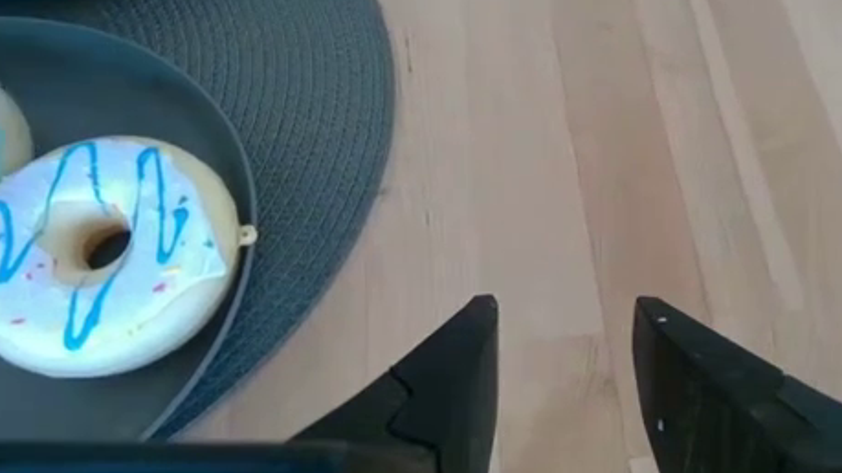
> Which sideways move, left or right, lines the gripper up with the grey plate near [90, 85]?
Left
> Considering only the image's vertical axis, to reach the grey plate near [90, 85], which way does the cream donut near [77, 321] need to move?
Up
> Is the cream donut placed to the right of the hand?
No
